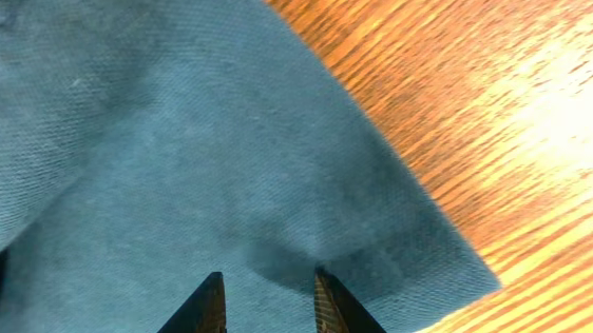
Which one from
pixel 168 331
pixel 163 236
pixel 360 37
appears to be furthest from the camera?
pixel 163 236

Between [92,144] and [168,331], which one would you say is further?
[92,144]

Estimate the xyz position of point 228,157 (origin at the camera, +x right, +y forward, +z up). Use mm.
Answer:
(-21, 103, 3)

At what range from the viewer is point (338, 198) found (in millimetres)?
105

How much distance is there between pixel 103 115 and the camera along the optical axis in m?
0.098

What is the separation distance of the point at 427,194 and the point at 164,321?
10.4 centimetres

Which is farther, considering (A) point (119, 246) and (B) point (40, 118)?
(A) point (119, 246)

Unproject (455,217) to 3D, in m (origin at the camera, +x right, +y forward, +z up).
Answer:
(0.048, 0.105, -0.015)

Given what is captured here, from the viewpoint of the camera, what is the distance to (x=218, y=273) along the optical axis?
89 millimetres

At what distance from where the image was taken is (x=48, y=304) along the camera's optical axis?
127 millimetres

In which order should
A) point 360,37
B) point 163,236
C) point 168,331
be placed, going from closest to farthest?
point 168,331 → point 360,37 → point 163,236

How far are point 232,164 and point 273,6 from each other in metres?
0.046

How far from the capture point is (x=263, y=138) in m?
0.100

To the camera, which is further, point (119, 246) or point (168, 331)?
point (119, 246)

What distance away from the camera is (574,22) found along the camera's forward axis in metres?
0.086

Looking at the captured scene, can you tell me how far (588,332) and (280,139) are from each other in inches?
4.67

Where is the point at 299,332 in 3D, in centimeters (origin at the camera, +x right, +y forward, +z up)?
(0.1, 12.0, -5.8)

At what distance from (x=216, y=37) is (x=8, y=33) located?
0.199ft

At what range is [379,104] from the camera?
0.095 m

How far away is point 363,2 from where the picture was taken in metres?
0.087

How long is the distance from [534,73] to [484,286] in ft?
0.213

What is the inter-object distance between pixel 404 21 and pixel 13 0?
10.6cm

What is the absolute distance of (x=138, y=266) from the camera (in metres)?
0.118
